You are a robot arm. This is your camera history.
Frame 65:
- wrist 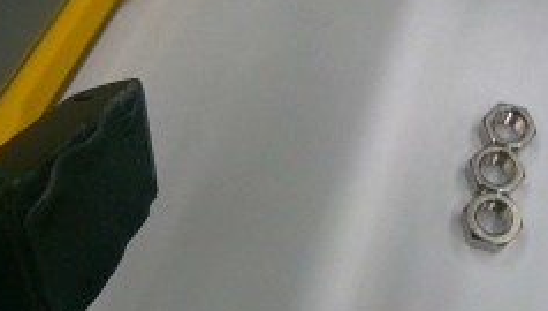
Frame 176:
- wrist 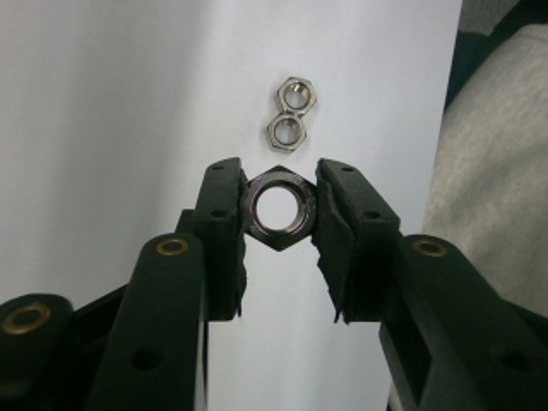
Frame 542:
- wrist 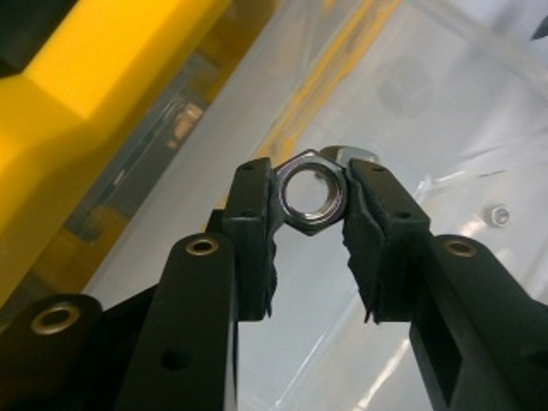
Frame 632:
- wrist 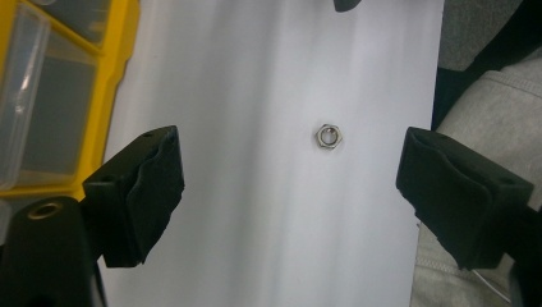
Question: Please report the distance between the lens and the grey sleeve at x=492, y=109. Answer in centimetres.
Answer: 27.6

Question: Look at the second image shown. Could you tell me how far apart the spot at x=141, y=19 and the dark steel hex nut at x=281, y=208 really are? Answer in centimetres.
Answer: 13.9

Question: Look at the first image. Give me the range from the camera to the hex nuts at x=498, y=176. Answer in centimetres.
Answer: 20.7

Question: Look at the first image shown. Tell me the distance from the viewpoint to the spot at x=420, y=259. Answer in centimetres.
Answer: 20.2

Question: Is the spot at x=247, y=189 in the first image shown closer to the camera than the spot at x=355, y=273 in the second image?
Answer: No.

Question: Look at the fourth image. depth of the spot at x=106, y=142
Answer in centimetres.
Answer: 27.0

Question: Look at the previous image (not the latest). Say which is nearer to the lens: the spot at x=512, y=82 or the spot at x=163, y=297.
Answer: spot at x=163, y=297

